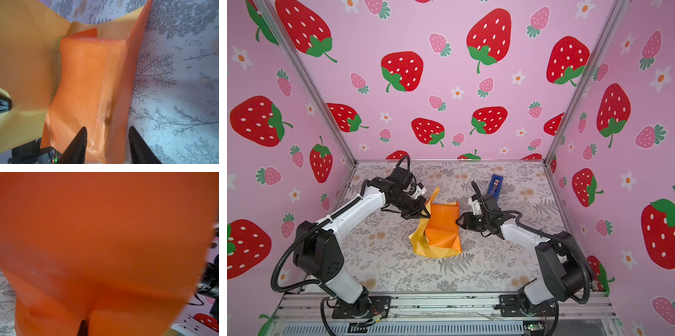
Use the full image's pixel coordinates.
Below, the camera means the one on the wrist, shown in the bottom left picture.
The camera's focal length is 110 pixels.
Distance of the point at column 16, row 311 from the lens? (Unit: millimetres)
Depth: 164 mm.
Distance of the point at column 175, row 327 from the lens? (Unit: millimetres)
Depth: 413 mm.
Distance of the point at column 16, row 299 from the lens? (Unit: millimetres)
Depth: 168 mm.
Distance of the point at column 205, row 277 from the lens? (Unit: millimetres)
Depth: 212 mm.
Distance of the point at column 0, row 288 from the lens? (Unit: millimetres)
Depth: 147 mm.
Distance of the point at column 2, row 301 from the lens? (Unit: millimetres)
Depth: 152 mm.
